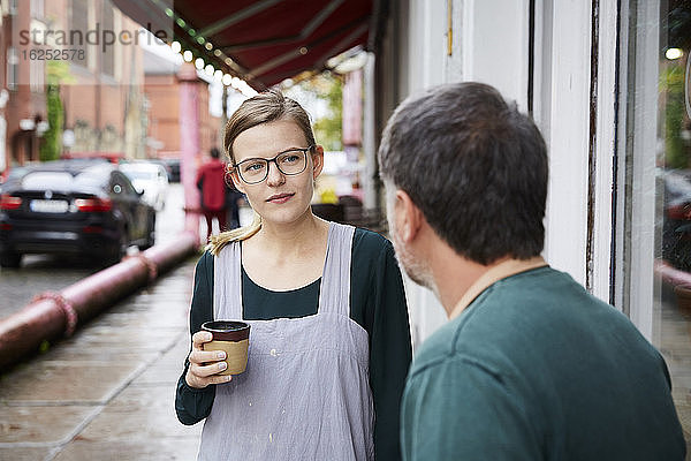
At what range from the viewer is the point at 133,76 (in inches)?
2549

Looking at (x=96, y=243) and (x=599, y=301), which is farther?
(x=96, y=243)

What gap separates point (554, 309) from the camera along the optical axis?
1.11 m

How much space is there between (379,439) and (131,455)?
118 inches

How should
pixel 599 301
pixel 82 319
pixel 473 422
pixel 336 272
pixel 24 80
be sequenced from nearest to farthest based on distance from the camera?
pixel 473 422, pixel 599 301, pixel 336 272, pixel 82 319, pixel 24 80

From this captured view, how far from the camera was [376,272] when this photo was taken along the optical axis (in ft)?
6.86

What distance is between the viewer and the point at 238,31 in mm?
10602

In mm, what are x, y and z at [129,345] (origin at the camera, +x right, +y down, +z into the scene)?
(-1964, 1042, 7609)

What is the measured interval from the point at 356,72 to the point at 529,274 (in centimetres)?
2689

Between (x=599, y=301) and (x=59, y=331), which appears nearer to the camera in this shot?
(x=599, y=301)

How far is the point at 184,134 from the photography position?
15.5 meters

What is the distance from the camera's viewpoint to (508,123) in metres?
1.16

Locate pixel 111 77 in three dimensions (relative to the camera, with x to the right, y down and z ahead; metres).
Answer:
(-16.82, -10.95, 60.03)

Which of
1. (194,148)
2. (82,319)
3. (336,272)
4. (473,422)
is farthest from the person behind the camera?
(194,148)

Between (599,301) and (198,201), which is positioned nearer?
(599,301)

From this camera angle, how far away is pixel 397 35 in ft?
35.0

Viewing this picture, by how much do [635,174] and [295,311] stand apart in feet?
3.11

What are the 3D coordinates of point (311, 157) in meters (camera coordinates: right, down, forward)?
(-0.09, -0.19, 2.18)

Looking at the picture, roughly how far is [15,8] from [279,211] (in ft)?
140

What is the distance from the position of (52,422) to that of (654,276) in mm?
4350

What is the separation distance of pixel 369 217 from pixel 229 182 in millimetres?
8645

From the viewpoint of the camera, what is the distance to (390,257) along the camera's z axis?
2.12 m

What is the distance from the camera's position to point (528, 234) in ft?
3.87
